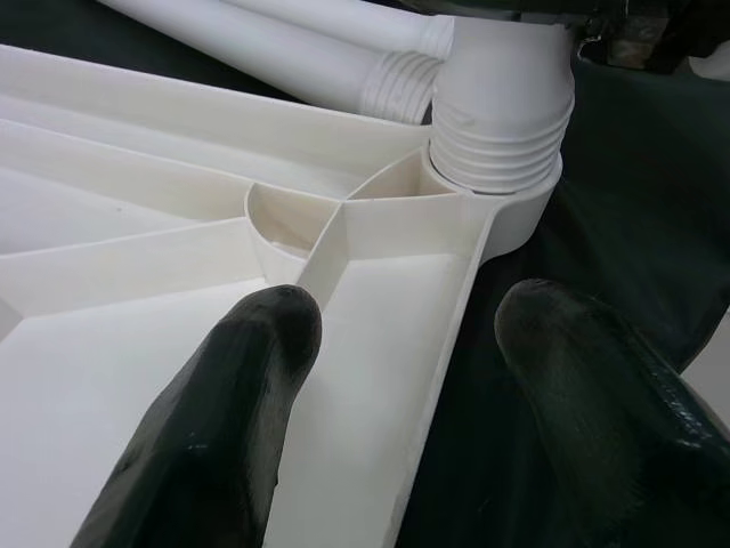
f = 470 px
(1) From this vantage point, how far off is pixel (227, 183) (meters)? Just the number.
Solution: 0.209
(2) Tell me the distance from the viewpoint to pixel (191, 273). Give it in meters. Just the number.
Solution: 0.200
(3) Pixel (363, 127) or pixel (436, 114), which one's closer?
Solution: pixel (436, 114)
(4) distance from camera to pixel (590, 422) (meters)? Just the number.
Solution: 0.068
(5) Depth estimate for pixel (478, 158), please. Give it in meters. Just the number.
Solution: 0.183
(6) Depth to pixel (558, 94), please. Give it in meters. Just the number.
Solution: 0.168
